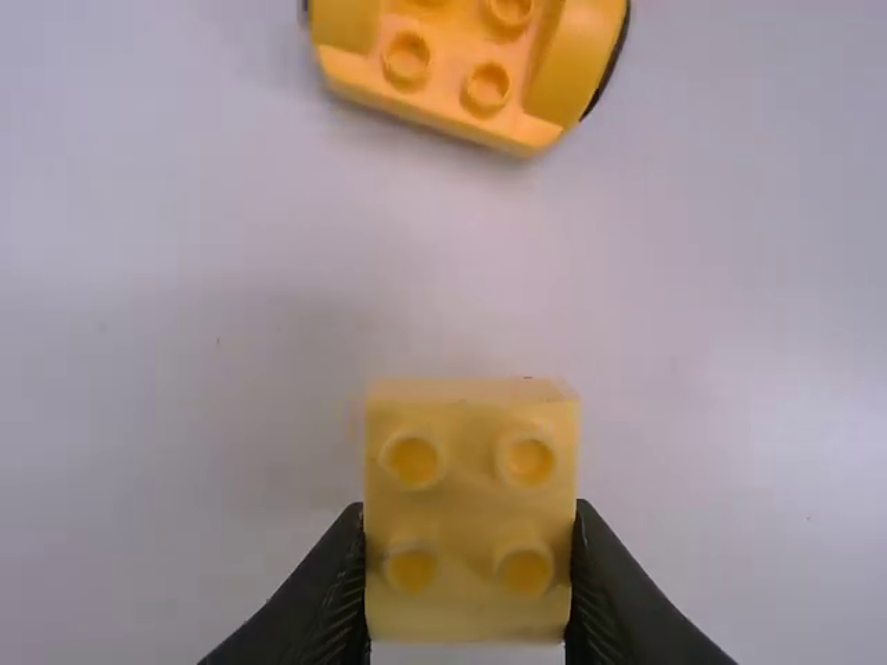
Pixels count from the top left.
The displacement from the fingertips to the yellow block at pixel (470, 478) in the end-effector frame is 2 millimetres to the right, 20 millimetres up and 9 millimetres back.
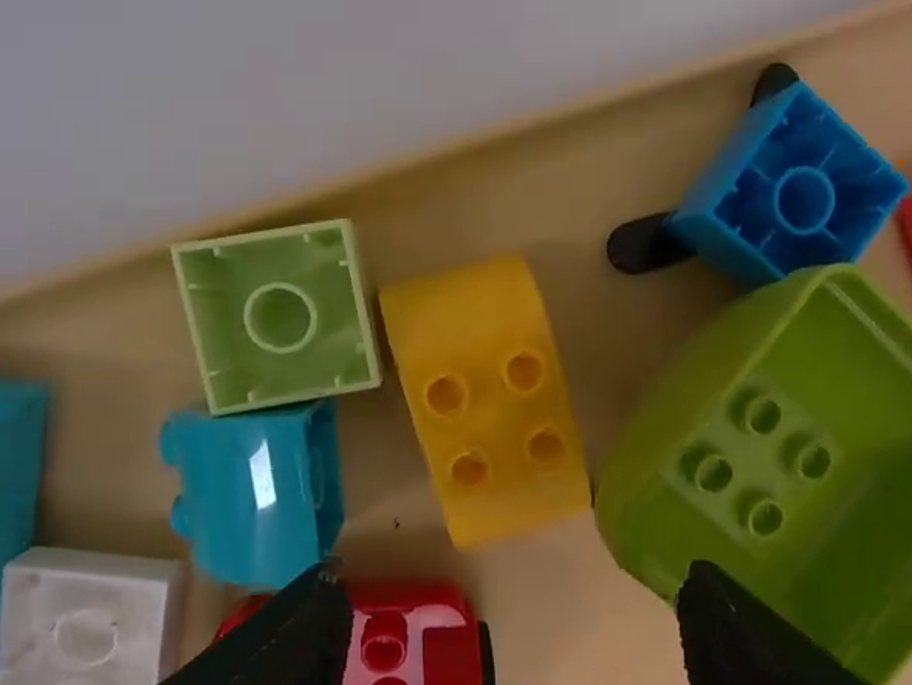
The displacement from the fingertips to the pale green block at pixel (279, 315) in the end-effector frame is 46 millimetres to the left, 31 millimetres up and 42 millimetres forward.
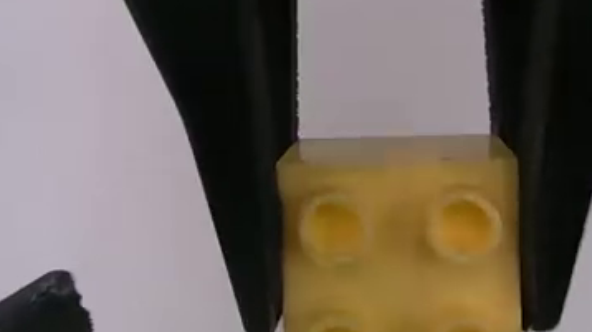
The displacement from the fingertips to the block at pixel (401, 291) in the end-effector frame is 6 millimetres to the right, 11 millimetres up and 7 millimetres back.
